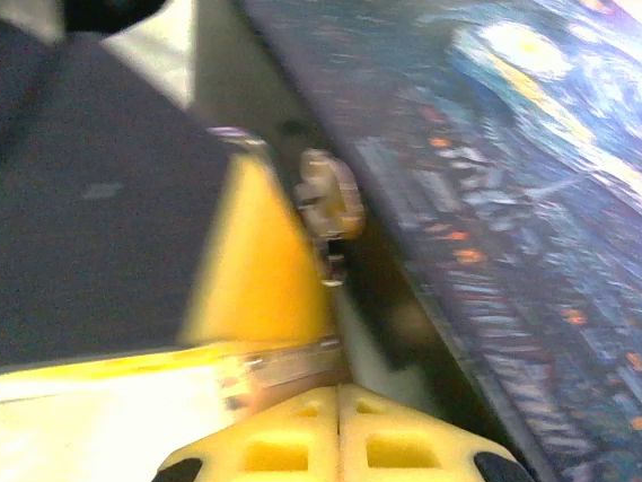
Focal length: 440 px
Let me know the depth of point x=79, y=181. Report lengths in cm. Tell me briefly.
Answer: About 6.1 centimeters from the camera.
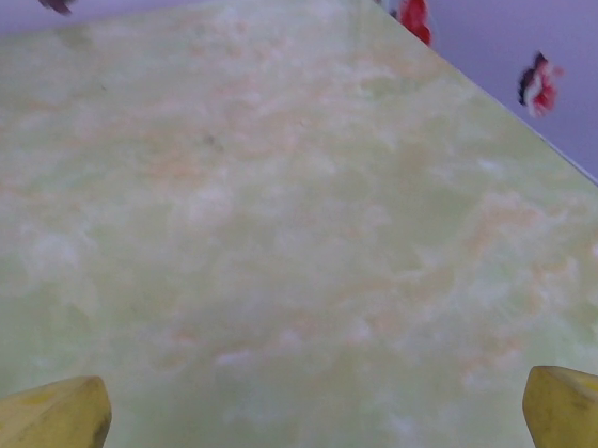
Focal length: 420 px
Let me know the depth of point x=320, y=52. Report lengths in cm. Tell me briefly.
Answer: About 33.0 centimeters from the camera.
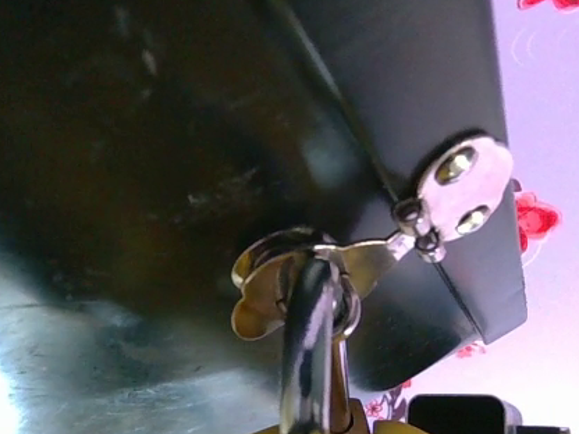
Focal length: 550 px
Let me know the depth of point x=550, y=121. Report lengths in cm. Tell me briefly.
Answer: About 58.2 centimeters from the camera.
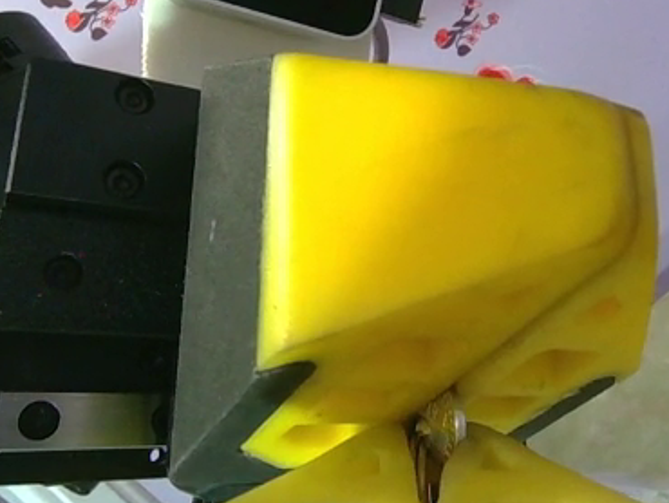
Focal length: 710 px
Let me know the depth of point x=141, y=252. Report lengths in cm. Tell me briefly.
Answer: About 12.2 centimeters from the camera.
